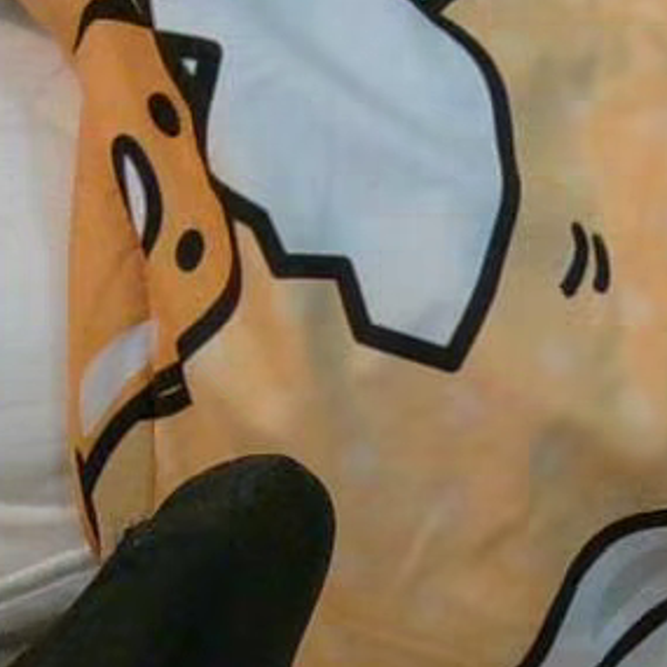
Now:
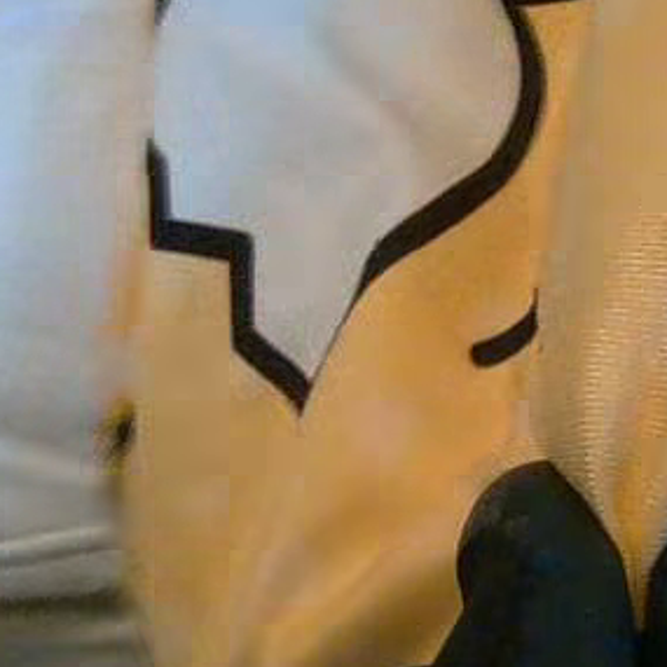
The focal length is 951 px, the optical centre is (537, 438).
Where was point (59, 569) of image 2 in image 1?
[61, 594]
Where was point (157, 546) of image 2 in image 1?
hidden
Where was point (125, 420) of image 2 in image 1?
[81, 451]
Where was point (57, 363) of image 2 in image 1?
[9, 429]
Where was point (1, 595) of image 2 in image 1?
[22, 626]
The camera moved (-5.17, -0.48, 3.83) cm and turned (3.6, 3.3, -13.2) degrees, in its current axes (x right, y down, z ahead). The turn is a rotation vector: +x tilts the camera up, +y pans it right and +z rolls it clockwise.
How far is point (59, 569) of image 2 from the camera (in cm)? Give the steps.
In image 1: (61, 594)
Lens distortion: small
Corrected for the turn = (61, 594) rotated by (-3.6, -3.3, 13.2) degrees = (-45, 537)
Parallax in x = -45 - 59 = -104 px
Pixels from centre = -45 - 537 = -582 px
Depth = (focal length * move right - pixels from centre * move ahead) / parallax = (951 * (-5.17) - (-582) * 3.83) / (-104) = (-4916.67 - (-2229.06)) / (-104) = -2687.61 / (-104) = 25.8 cm
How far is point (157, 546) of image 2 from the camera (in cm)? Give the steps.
In image 1: hidden, so can't triangulate
Depth: about 23.6 cm
